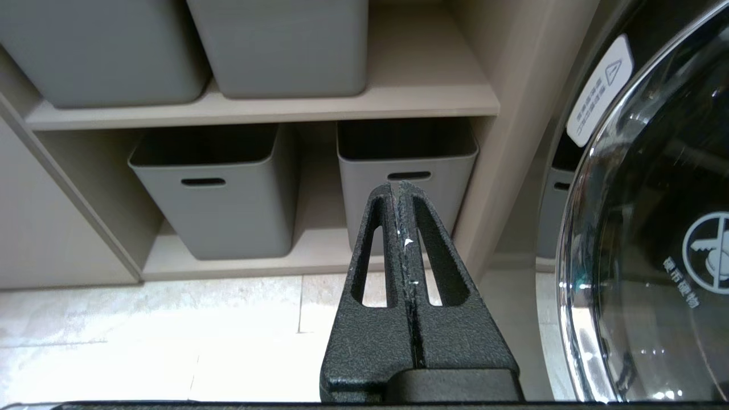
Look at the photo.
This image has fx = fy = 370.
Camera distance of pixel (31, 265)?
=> 762 millimetres.
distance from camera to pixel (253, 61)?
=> 526 millimetres.
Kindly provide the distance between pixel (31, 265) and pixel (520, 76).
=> 986 millimetres.
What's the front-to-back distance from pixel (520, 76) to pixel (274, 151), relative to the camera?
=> 161 millimetres.
